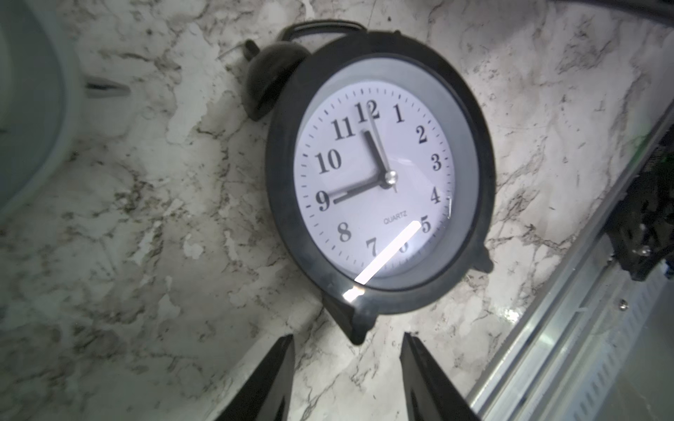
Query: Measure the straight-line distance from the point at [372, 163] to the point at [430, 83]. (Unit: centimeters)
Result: 4.2
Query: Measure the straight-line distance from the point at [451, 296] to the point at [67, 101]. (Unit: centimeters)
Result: 20.0
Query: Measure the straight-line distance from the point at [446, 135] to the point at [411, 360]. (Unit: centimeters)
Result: 8.9
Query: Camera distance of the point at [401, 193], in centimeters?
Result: 10.2
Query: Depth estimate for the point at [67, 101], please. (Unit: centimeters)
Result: 8.4
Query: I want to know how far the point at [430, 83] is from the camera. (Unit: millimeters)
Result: 101
